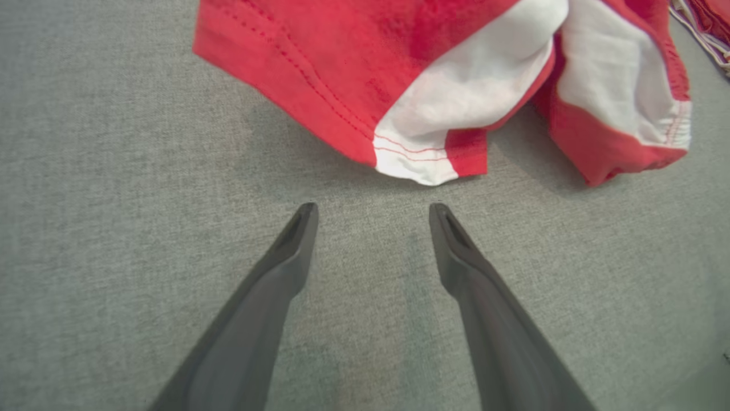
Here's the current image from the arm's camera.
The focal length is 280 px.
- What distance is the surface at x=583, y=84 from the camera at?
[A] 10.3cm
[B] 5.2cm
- [A] 10.3cm
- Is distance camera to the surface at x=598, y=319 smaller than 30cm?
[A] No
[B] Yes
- [B] Yes
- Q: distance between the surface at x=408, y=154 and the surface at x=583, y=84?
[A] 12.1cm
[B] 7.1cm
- [B] 7.1cm
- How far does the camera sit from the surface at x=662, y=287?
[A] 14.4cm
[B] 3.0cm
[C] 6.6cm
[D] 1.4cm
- [A] 14.4cm
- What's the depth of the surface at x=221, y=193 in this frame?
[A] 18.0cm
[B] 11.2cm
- [B] 11.2cm
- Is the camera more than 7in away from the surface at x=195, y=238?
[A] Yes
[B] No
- [B] No
